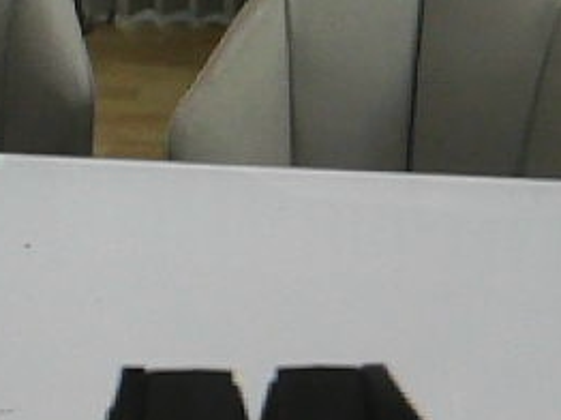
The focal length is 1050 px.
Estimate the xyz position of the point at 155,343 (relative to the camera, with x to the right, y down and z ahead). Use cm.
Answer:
(-8.4, 8.9, 70.6)

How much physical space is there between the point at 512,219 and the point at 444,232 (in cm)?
6.5

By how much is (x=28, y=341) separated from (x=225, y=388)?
61.7cm

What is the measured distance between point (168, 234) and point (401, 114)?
1.233 feet

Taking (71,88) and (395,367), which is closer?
(395,367)

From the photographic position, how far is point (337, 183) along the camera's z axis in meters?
0.95

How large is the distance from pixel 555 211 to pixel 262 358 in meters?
0.34

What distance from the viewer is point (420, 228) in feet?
2.85

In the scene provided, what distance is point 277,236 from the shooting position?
0.85m

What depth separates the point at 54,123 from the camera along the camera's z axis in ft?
3.93

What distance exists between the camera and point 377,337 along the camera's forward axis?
2.357 ft

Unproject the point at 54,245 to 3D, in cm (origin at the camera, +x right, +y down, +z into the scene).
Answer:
(-17.9, 2.8, 83.3)

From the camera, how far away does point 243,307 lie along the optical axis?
29.57 inches

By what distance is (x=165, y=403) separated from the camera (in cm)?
11.0

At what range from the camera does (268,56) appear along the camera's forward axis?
3.636 ft

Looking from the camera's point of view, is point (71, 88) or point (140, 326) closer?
point (140, 326)

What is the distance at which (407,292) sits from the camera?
77.4 centimetres

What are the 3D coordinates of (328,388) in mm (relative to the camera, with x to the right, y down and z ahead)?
(5, 19, 114)

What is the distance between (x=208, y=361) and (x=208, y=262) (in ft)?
0.45

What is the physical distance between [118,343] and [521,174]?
521mm
